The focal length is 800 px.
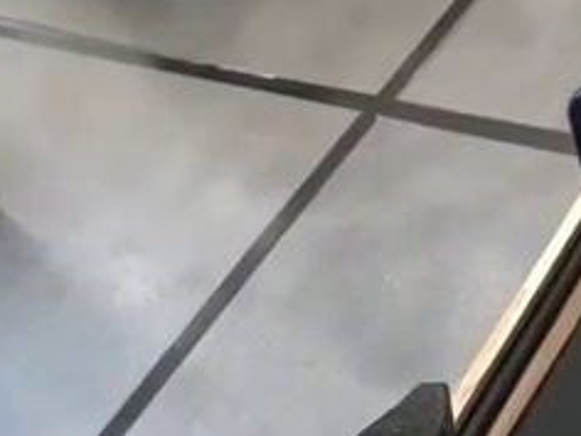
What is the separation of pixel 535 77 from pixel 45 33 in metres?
2.459

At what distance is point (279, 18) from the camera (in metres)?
3.079

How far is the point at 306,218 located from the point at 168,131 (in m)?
0.833

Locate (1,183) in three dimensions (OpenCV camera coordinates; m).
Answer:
(-1.003, -0.112, 3.149)

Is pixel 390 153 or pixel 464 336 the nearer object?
pixel 464 336

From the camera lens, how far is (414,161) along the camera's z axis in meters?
2.180

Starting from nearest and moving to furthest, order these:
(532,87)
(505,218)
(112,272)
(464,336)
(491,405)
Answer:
(491,405) < (464,336) < (505,218) < (532,87) < (112,272)

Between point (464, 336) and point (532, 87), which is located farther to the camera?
point (532, 87)

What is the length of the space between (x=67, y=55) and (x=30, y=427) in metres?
1.916

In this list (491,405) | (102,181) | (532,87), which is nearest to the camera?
(491,405)

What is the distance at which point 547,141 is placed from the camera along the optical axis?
1988 millimetres

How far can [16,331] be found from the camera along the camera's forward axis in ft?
8.188

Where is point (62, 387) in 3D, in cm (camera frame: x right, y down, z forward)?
(-58.0, 45.0, 222.6)

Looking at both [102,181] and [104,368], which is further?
[102,181]

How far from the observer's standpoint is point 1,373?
2389 millimetres

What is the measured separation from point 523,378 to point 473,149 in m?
1.582

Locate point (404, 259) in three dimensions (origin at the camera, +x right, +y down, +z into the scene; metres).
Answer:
(0.284, 0.102, 1.953)

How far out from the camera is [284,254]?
217.9 centimetres

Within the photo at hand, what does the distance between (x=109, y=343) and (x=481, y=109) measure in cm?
119.2

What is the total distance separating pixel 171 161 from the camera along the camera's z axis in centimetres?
275.4

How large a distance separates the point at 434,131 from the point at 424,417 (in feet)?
7.193

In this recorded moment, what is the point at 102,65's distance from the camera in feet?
11.333

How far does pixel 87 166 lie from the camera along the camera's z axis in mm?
2963
